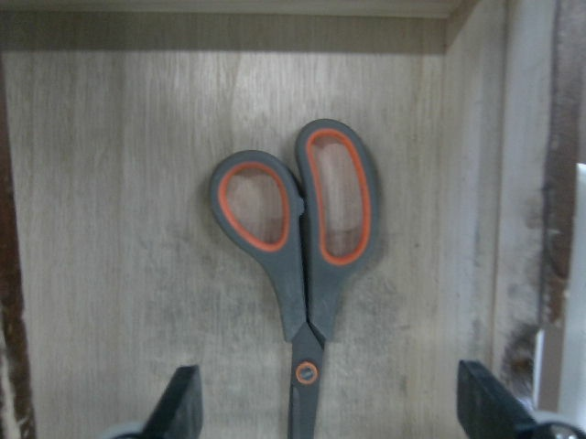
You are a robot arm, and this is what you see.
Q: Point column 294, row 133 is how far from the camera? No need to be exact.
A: Around 8 inches
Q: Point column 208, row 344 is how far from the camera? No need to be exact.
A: Around 8 inches
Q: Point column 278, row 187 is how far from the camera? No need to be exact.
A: Around 8 inches
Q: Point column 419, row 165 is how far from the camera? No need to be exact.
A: Around 8 inches
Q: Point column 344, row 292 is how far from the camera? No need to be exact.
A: Around 8 inches
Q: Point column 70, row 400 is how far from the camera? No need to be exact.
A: Around 8 inches
